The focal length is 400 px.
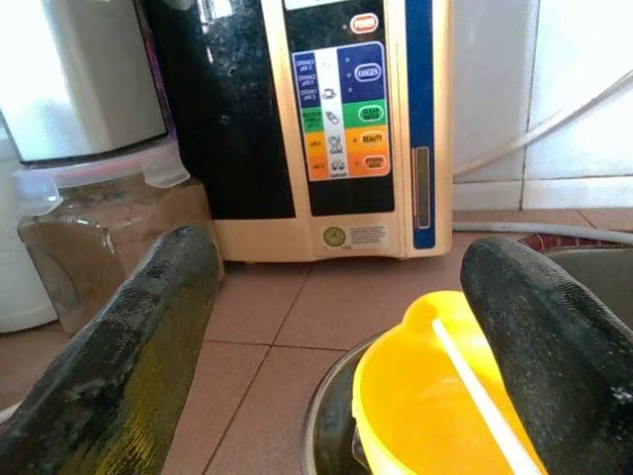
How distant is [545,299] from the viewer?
0.072 m

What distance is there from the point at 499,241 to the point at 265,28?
26.5 centimetres

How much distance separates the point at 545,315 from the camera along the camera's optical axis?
7.0 cm

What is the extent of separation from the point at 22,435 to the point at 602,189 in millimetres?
540

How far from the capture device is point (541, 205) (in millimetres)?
469

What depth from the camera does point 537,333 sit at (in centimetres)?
7.2

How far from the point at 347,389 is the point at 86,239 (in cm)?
20.1

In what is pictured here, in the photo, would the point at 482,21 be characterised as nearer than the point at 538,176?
Yes

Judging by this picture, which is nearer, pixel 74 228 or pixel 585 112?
pixel 74 228

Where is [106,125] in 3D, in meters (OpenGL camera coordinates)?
(-0.149, 0.077, -0.279)

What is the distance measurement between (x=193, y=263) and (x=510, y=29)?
0.449 meters

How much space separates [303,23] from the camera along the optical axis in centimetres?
28.8

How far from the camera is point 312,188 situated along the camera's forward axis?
1.111 ft

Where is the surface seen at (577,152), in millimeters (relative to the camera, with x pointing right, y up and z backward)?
(284, 90, -440)

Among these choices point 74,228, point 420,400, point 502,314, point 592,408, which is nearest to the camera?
point 592,408

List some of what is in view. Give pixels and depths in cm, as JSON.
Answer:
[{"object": "cup", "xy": [414, 395], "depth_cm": 20.4}]

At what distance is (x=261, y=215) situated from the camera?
0.358m

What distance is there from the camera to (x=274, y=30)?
11.57 inches
